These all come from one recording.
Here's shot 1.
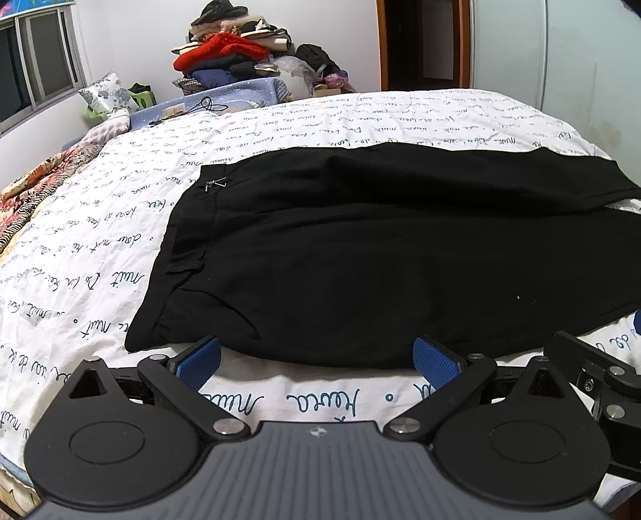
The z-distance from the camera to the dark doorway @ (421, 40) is 300 centimetres.
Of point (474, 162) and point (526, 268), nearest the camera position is point (526, 268).
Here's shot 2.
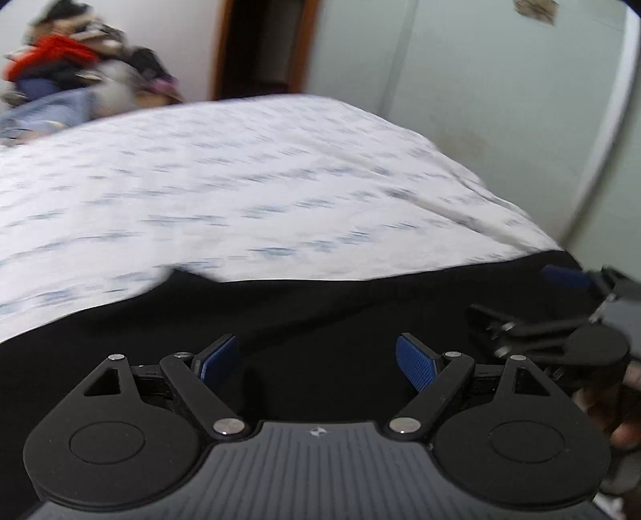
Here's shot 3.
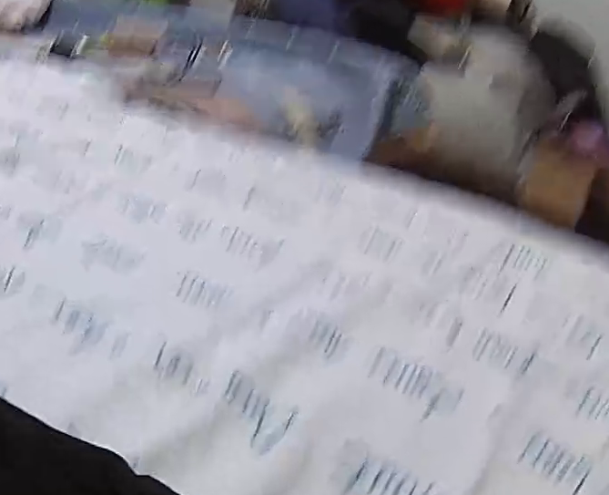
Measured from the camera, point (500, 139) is 199 centimetres away.
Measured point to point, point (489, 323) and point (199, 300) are 16 centimetres apart.
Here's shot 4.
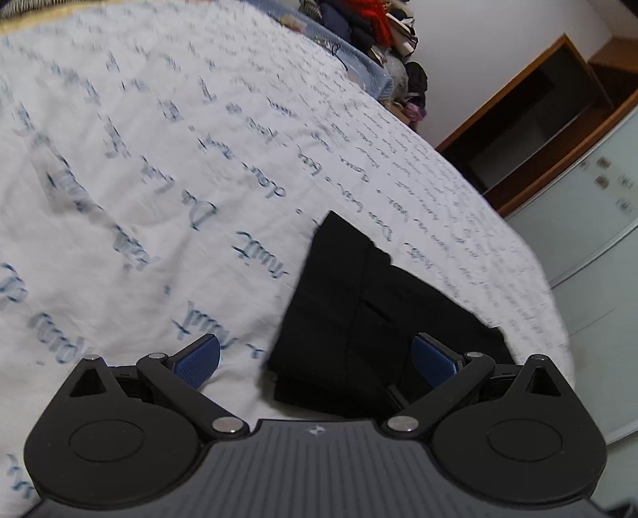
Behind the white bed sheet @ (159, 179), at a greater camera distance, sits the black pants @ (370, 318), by 4 centimetres.
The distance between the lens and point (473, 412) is 6 centimetres.
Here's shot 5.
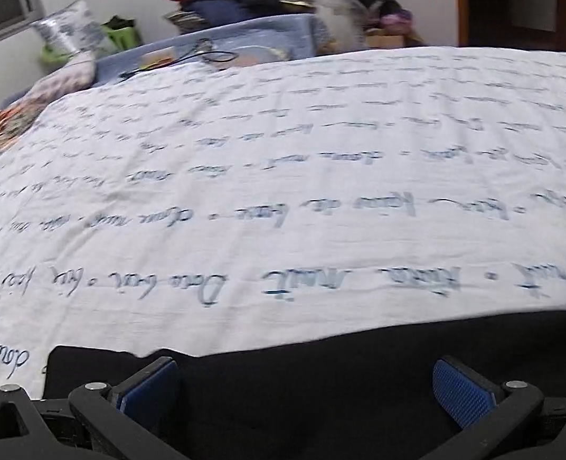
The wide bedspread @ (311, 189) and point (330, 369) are 15 centimetres apart.
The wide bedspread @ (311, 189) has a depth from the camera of 28 centimetres.
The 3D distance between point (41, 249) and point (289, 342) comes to 23 centimetres.
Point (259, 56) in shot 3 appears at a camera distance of 112 centimetres.
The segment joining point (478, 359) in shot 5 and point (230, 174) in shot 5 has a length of 24 centimetres.
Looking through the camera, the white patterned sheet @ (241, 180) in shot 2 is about 33 centimetres away.
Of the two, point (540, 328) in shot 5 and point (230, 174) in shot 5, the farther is point (230, 174) in shot 5.
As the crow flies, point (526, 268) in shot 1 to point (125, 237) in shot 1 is 45 centimetres.
